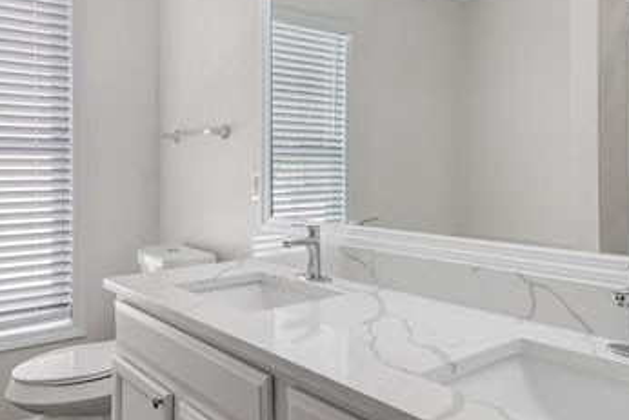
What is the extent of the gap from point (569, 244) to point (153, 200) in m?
2.19

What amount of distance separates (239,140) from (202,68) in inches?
18.1

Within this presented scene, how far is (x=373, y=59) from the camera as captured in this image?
1726mm

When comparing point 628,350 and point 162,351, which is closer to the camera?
point 628,350

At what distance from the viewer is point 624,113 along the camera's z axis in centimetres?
114

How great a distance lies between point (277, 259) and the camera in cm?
206

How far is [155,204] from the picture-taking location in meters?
2.95

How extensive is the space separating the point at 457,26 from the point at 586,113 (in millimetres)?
427

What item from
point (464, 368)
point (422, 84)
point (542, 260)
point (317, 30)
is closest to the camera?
point (464, 368)

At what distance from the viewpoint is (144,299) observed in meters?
1.53

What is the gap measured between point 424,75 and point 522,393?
0.88 m

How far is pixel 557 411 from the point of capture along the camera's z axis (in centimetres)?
104

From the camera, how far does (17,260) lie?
2.59m

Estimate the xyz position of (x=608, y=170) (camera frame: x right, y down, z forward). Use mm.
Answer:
(612, -84, 1179)

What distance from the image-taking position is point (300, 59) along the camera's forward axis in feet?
6.56

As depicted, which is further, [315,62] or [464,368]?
[315,62]

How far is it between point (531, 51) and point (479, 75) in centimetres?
14

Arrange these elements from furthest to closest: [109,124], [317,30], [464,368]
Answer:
[109,124] > [317,30] > [464,368]

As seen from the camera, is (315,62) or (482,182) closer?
(482,182)

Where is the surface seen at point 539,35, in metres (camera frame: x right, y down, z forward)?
(0.52, -0.40, 1.30)

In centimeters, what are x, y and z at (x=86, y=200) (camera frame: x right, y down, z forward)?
(-106, -5, 273)

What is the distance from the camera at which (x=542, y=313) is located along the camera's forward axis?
126cm

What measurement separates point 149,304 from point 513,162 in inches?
38.7
